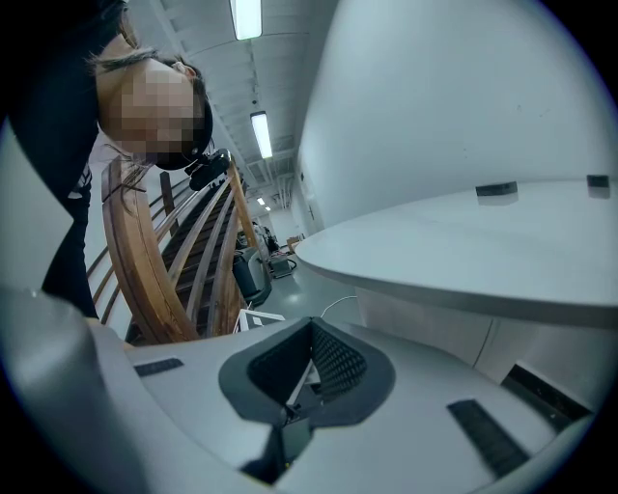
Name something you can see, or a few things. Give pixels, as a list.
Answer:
- wooden stair rail [155, 261]

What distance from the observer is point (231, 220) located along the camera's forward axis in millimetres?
1904

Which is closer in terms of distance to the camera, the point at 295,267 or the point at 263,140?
the point at 263,140

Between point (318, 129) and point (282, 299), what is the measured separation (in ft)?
6.84

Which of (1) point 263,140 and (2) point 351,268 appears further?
(1) point 263,140

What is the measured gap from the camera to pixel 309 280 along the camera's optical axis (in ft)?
6.83

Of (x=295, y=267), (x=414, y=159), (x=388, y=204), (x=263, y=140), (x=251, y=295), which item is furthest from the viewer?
(x=295, y=267)

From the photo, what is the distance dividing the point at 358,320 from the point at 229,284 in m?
1.23

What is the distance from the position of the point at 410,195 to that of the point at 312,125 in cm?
160.0

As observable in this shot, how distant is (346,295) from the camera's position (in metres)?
1.44

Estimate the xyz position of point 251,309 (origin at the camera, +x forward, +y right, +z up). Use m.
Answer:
(1.571, -0.735, -0.740)

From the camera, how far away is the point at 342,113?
2.976 ft

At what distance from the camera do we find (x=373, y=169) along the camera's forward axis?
0.90 metres

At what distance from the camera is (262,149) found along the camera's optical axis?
2194 mm

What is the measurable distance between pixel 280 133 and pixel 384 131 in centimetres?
250.2

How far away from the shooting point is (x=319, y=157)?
67.85 inches

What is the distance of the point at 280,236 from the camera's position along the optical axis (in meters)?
4.78

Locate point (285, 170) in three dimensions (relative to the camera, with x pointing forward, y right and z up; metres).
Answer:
(3.738, -0.790, 2.116)
